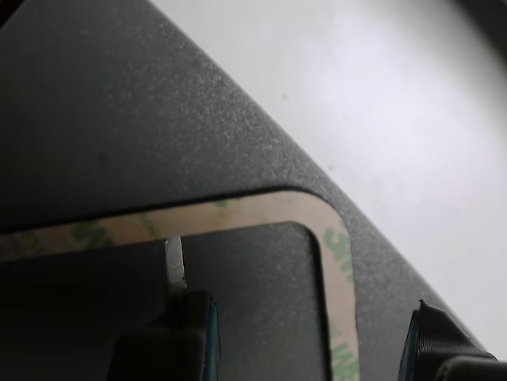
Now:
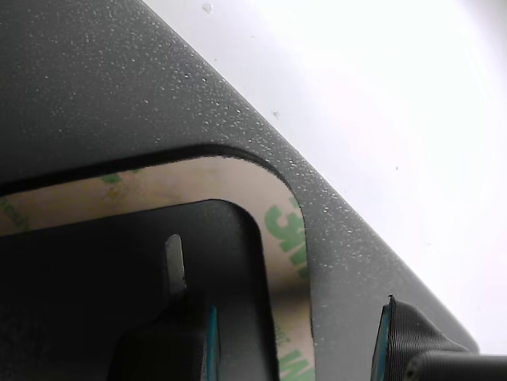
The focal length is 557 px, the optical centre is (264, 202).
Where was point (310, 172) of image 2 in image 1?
[355, 207]
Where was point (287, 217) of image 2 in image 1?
[338, 235]
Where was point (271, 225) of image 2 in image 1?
[328, 241]
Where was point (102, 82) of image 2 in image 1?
[218, 140]
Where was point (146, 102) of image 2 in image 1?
[247, 155]
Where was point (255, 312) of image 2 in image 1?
[316, 309]
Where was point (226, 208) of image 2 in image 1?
[298, 228]
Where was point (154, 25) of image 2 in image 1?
[252, 105]
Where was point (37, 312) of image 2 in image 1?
[155, 303]
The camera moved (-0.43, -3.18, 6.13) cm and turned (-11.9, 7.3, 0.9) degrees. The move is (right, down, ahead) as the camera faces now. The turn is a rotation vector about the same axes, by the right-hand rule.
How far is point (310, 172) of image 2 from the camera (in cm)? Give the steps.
In image 1: (355, 207)
Lens distortion: small
With the camera's turn undone = (355, 207) rotated by (11.9, -7.3, -0.9) degrees = (283, 89)
Shift in y = 89 - 172 = -83 px
Pixels from centre = 89 - 202 = -113 px
Depth = (focal length × move down - pixels from centre × move ahead) / shift = (557 × (-3.18) - (-113) × 6.13) / (-83) = (-1771.26 - (-692.69)) / (-83) = -1078.57 / (-83) = 13.0 cm
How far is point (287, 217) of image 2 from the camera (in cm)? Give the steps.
In image 1: (338, 235)
Lens distortion: small
With the camera's turn undone = (338, 235) rotated by (11.9, -7.3, -0.9) degrees = (266, 118)
Shift in y = 118 - 217 = -99 px
Pixels from centre = 118 - 202 = -84 px
Depth = (focal length × move down - pixels from centre × move ahead) / shift = (557 × (-3.18) - (-84) × 6.13) / (-99) = (-1771.26 - (-514.92)) / (-99) = -1256.34 / (-99) = 12.7 cm
